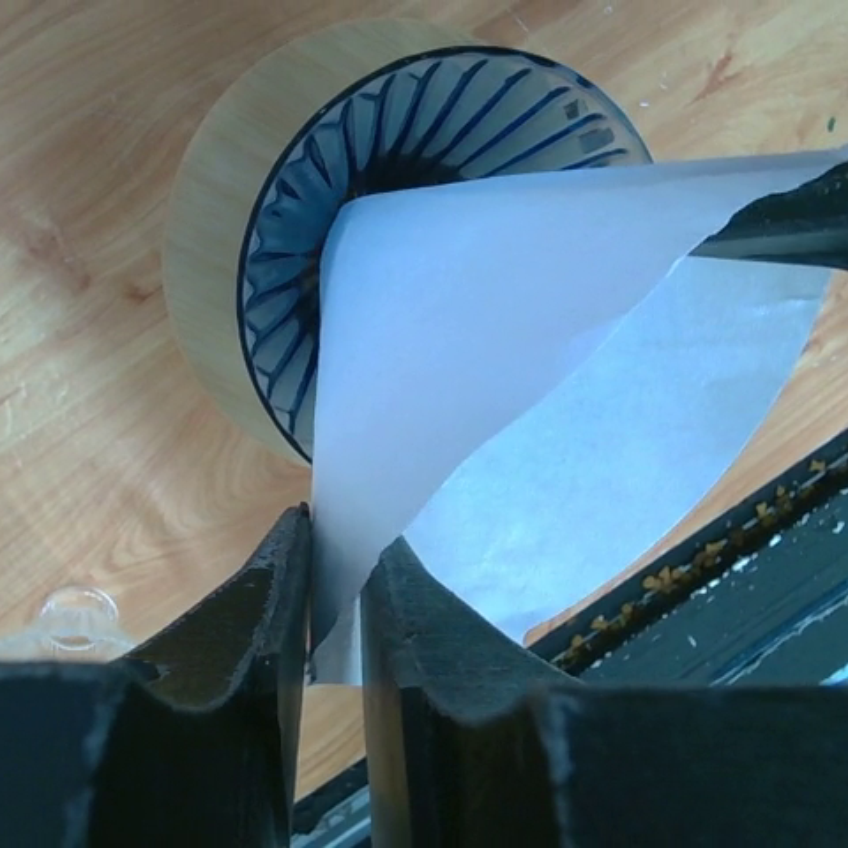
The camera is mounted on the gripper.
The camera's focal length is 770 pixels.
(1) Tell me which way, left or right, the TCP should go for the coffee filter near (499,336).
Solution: right
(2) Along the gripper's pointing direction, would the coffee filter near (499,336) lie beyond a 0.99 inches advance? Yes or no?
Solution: no
